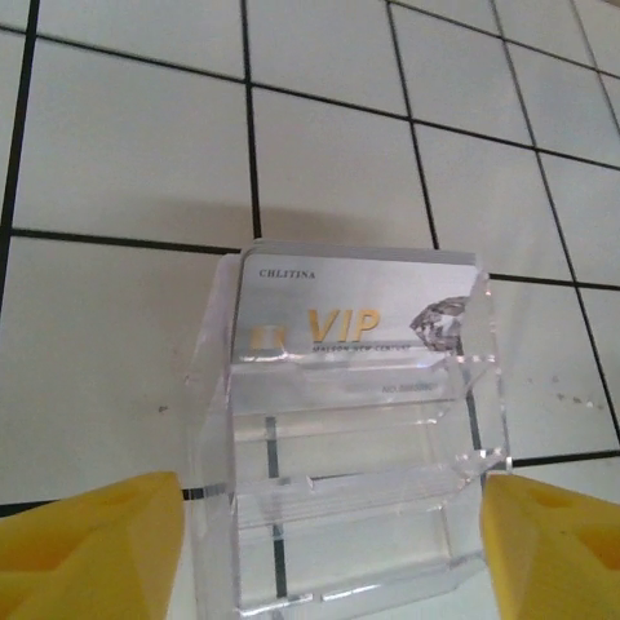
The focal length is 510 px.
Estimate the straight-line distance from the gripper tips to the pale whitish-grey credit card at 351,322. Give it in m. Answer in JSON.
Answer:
{"estimate_m": 0.084}
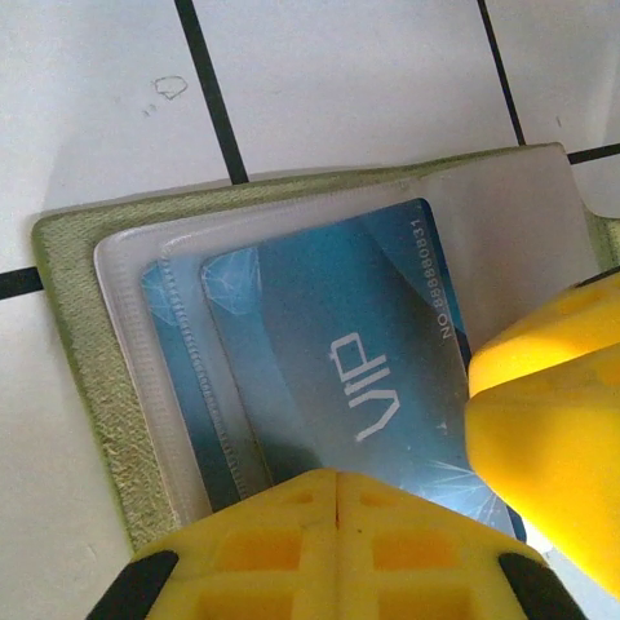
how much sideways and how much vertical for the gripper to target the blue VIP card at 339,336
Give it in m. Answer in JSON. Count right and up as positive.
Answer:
{"right_m": 0.002, "up_m": 0.024}
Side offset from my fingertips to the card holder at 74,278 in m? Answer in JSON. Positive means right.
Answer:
{"right_m": -0.042}
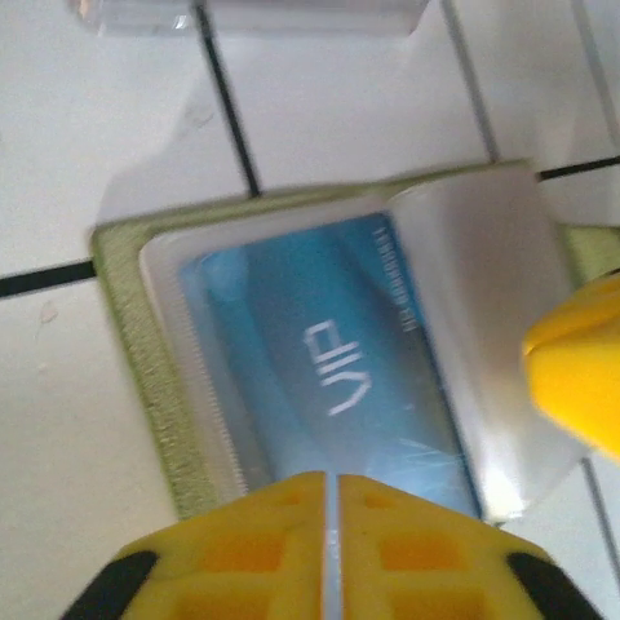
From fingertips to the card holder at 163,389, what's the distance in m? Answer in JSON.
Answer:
{"estimate_m": 0.040}
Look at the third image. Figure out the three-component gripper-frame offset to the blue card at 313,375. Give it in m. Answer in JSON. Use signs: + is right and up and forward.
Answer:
{"right_m": -0.004, "up_m": 0.009, "forward_m": 0.027}
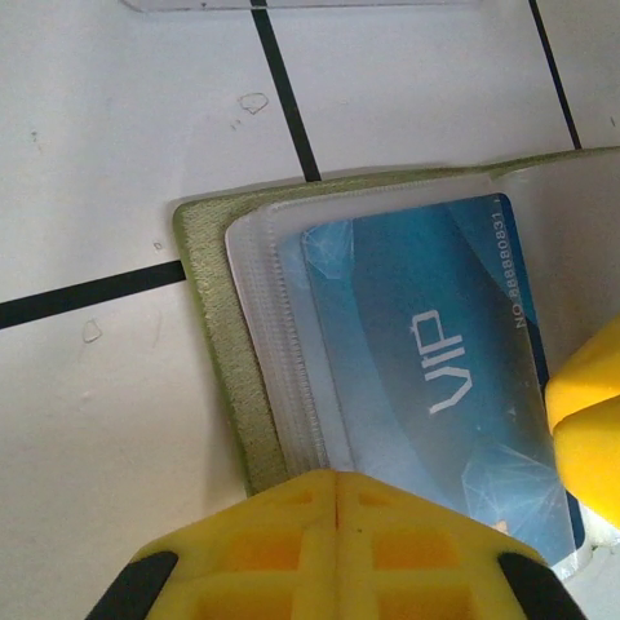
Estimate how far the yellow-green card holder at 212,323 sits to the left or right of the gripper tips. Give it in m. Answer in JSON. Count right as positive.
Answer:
{"right_m": -0.022}
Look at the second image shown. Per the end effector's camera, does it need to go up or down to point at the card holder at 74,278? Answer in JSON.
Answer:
{"estimate": "up"}
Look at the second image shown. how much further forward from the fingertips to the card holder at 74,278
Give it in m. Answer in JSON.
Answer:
{"estimate_m": 0.008}
